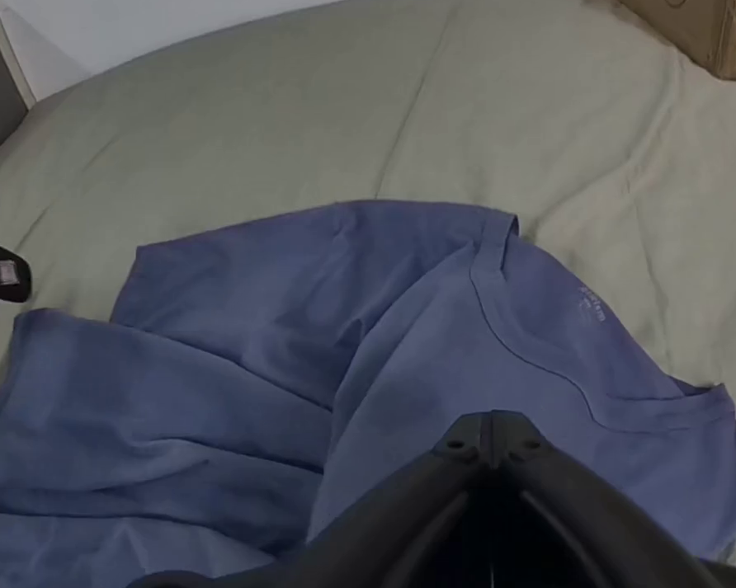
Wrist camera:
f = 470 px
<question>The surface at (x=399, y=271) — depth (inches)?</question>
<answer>12.6</answer>
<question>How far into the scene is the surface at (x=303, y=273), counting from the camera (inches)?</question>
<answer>13.6</answer>
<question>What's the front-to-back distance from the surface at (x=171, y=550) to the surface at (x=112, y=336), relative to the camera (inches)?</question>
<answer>3.1</answer>
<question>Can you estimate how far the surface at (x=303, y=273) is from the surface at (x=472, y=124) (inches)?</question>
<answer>9.5</answer>
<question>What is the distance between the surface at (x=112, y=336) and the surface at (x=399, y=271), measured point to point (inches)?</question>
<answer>8.1</answer>
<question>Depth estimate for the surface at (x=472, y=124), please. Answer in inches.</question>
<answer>17.6</answer>
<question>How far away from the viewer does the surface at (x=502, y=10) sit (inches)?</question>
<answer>26.7</answer>
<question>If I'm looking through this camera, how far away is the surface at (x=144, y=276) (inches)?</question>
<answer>15.7</answer>
